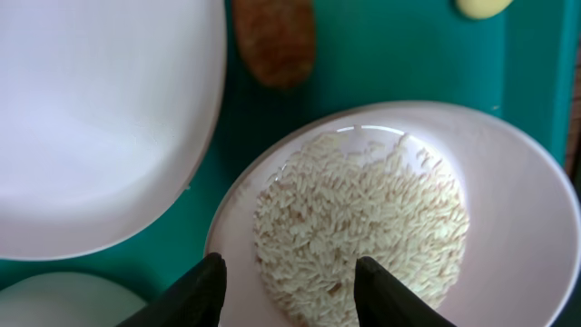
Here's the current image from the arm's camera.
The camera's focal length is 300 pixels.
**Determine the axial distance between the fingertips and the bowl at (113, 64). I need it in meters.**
approximately 0.051 m

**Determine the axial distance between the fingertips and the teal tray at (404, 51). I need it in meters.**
approximately 0.051 m

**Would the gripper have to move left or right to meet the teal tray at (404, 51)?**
right

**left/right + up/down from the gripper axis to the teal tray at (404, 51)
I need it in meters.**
0.045 m to the right and 0.061 m up

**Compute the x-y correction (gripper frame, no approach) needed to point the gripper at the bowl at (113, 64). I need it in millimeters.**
70 mm to the left and 57 mm up

